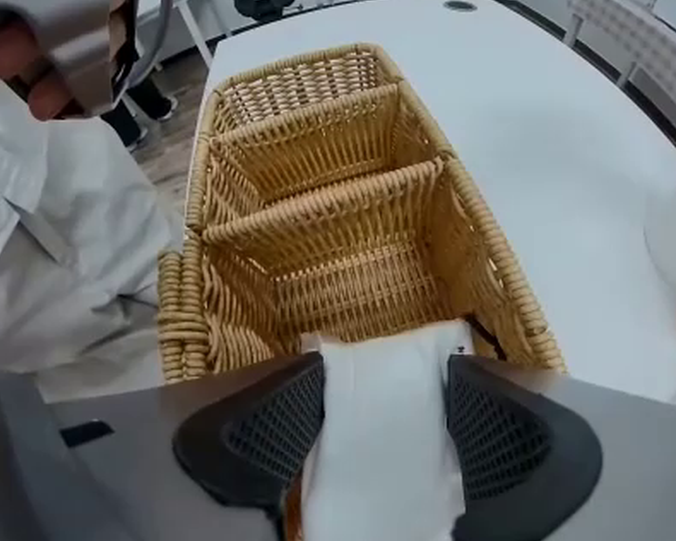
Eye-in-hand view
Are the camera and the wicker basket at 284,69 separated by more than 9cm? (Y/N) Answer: Y
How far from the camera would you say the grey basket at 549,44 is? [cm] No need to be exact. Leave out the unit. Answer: Not in frame
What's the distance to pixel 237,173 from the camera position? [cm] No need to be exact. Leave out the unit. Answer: 16
